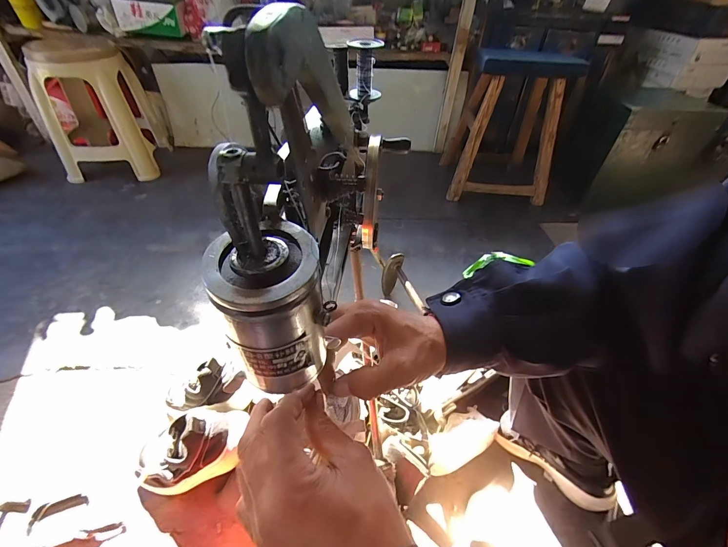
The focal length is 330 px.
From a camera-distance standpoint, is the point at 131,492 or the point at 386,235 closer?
the point at 131,492

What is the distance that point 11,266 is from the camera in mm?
908

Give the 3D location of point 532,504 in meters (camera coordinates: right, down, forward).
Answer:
(0.303, 0.416, 0.602)

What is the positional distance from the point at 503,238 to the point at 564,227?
24.4 centimetres

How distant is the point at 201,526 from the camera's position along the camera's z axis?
569 mm

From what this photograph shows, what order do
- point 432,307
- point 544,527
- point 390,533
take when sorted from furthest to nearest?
point 544,527
point 432,307
point 390,533

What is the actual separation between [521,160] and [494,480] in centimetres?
114.5

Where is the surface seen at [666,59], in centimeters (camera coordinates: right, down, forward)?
(95.8, -67.7, 106.0)

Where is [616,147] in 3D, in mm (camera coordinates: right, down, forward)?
(791, -394, 1050)

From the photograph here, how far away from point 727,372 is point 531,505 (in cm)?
46.3

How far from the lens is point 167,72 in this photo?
1.262 meters

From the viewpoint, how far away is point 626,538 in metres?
0.364

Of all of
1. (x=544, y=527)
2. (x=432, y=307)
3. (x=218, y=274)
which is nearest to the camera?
(x=218, y=274)

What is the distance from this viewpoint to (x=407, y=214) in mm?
1269

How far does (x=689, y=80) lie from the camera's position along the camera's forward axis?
3.515ft

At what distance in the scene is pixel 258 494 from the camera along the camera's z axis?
21.5 centimetres

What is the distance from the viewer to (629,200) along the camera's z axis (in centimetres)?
117.9

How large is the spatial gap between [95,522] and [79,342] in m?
0.406

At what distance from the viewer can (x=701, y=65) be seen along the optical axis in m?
1.030

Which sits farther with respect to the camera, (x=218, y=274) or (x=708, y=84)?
(x=708, y=84)

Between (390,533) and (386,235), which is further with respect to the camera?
(386,235)

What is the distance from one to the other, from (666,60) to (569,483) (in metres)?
1.291

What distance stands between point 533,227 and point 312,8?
1122mm
